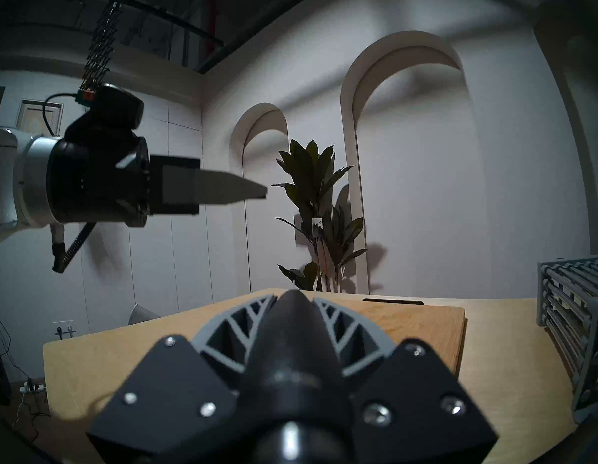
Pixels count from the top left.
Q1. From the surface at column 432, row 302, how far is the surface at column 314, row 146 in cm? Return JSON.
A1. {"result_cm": 117}

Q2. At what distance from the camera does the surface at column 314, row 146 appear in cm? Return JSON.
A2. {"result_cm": 142}

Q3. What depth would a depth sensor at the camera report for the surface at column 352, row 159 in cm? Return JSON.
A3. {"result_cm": 171}

